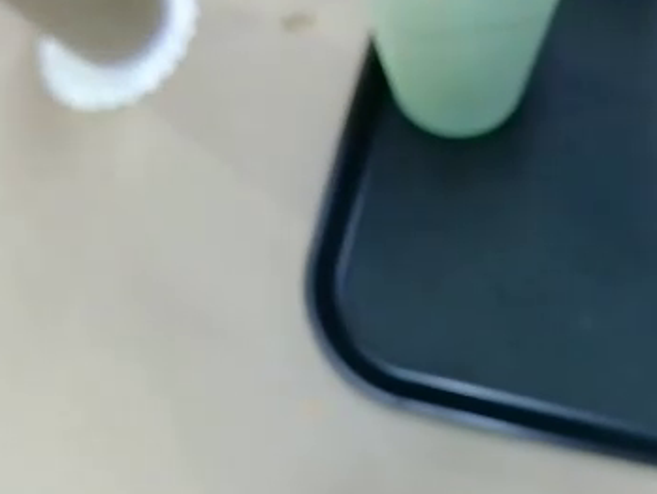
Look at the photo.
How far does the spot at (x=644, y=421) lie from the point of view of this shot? About 28.4 centimetres
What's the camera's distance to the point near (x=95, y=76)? About 37.5 centimetres
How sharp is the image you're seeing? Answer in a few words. Blurry and out of focus
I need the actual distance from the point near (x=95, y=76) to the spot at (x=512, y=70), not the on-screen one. About 23.8 centimetres
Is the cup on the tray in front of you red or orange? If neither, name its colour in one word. Green
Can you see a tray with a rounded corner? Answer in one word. Yes
